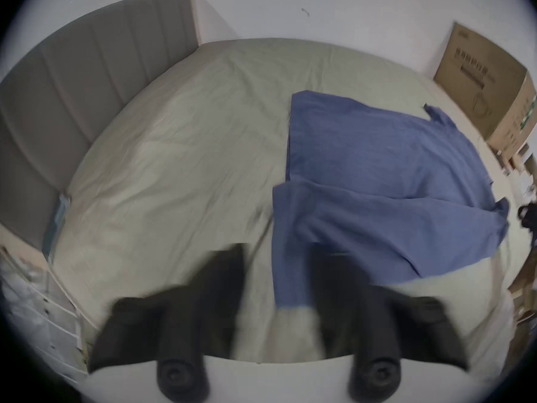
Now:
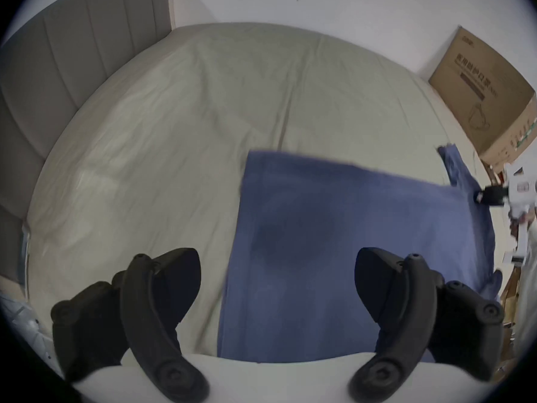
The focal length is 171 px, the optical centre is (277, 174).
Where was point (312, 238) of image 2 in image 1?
[341, 176]
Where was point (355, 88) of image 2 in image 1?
[363, 86]
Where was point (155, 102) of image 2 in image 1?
[209, 97]
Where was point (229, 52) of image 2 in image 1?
[260, 62]
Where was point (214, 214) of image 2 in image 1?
[270, 161]
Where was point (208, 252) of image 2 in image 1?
[268, 184]
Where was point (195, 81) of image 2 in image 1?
[239, 83]
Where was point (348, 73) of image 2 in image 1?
[357, 75]
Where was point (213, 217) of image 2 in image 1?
[270, 162]
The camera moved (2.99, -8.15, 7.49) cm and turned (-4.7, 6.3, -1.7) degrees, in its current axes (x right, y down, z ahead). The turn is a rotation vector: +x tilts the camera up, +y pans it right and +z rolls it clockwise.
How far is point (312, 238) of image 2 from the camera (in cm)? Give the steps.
In image 1: (341, 176)
Lens distortion: small
Without the rotation = (341, 176) rotated by (4.7, -6.3, 1.7) degrees = (321, 164)
Shift in y = 164 − 238 = -74 px
Pixels from centre = 164 − 174 = -10 px
Depth = (focal length × move down − pixels from centre × move ahead) / shift = (171 × (-8.15) − (-10) × 7.49) / (-74) = (-1393.65 − (-74.9)) / (-74) = -1318.75 / (-74) = 17.8 cm
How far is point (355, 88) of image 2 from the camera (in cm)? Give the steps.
In image 1: (363, 86)
Lens distortion: too large to triangulate
Estimated depth ≈ 34.6 cm
